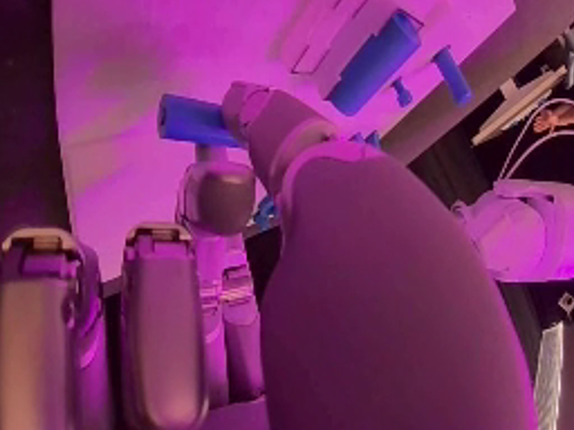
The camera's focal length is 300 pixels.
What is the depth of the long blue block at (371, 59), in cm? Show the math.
Real span ~ 2.6 cm
Edge pixels: (358, 47), (392, 80)
Apparent span = sqrt((392 - 358)**2 + (80 - 47)**2) = 47 px
Distance = focal length * real span / apparent span = 300 * 2.6 / 47 = 16.6 cm
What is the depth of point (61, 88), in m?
0.10
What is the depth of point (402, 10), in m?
0.14
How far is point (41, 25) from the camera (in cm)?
7.7
